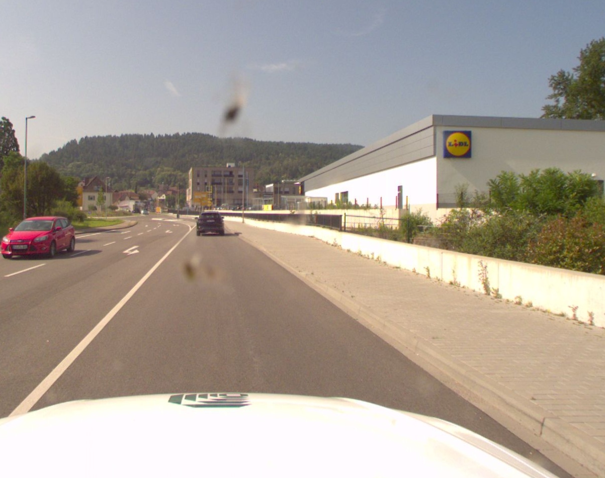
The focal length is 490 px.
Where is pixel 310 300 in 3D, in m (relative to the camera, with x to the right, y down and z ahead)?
(0.05, 1.05, 8.82)

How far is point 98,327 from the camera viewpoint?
20.5ft

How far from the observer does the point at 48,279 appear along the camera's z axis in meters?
10.8

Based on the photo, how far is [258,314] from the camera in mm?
7432

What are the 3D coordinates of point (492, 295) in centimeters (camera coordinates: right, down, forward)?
(299, 89, 898)

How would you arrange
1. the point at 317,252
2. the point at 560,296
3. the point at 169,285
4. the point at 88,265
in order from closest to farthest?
1. the point at 560,296
2. the point at 169,285
3. the point at 88,265
4. the point at 317,252

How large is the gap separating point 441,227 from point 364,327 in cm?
2731

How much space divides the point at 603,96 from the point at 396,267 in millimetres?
82755

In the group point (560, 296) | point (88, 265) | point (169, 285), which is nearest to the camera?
point (560, 296)

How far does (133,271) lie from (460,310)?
8.27 meters

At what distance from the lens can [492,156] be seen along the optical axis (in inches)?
1531

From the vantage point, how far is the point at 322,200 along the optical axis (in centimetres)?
7352

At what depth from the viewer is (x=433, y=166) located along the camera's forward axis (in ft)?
128

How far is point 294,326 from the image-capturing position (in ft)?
22.2

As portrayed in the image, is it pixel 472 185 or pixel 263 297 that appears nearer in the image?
pixel 263 297

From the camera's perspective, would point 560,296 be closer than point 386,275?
Yes

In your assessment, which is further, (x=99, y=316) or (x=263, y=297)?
(x=263, y=297)

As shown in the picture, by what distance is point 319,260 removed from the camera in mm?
15707

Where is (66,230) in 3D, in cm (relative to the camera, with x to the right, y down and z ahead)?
(-910, -26, 1731)

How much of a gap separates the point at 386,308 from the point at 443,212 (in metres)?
31.5

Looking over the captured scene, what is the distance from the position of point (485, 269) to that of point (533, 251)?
85 centimetres

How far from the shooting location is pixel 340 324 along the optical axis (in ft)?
23.7

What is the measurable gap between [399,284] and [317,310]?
286 cm
